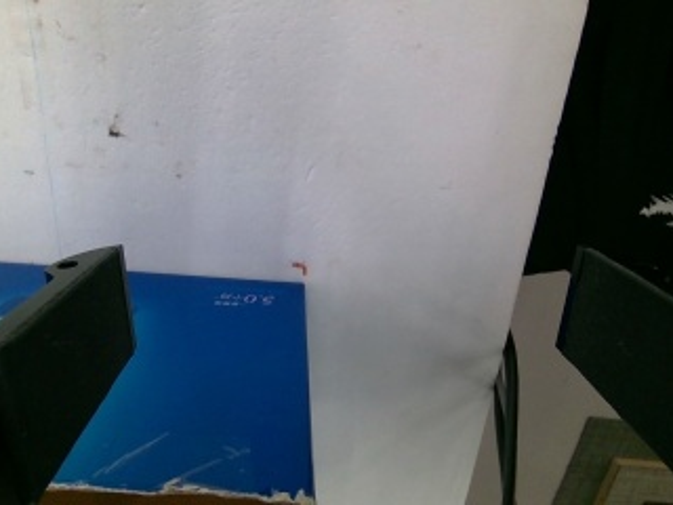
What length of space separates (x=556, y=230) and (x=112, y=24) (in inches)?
13.68

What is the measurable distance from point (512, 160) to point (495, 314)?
0.102 m

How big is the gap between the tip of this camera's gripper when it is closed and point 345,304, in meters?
0.189

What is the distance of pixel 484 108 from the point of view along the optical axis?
0.267 m

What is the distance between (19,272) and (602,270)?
0.293m

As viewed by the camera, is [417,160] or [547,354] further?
[547,354]

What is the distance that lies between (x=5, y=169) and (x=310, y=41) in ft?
0.626

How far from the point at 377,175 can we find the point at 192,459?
0.184 meters

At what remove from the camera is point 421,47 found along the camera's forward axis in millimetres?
252

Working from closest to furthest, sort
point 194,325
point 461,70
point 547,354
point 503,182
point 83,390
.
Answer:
point 83,390, point 194,325, point 461,70, point 503,182, point 547,354

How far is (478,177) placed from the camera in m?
0.280

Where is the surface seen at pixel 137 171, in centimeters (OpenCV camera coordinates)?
(-11.7, -4.7, 26.0)

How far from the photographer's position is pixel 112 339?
3.45 inches

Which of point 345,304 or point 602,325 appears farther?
point 345,304

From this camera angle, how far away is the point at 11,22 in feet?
0.748

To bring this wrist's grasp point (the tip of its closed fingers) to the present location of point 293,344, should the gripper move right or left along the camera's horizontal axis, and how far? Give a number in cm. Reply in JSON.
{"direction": "left", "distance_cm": 2.3}

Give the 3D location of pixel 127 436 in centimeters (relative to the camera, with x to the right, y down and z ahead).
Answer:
(-7.4, 6.5, 15.5)

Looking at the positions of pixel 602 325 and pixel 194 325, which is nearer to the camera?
pixel 602 325

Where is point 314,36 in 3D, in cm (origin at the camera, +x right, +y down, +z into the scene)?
(-1.2, -11.6, 24.5)

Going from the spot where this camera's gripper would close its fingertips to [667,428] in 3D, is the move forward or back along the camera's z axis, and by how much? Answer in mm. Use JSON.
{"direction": "back", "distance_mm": 37}

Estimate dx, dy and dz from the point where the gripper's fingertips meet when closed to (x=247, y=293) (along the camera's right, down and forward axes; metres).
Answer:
(-0.055, 0.017, 0.154)

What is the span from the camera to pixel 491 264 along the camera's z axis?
30.0cm

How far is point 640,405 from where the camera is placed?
0.082m

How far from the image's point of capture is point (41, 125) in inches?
9.69

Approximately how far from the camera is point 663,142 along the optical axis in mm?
341

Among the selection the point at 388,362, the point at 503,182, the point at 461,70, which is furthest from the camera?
the point at 388,362
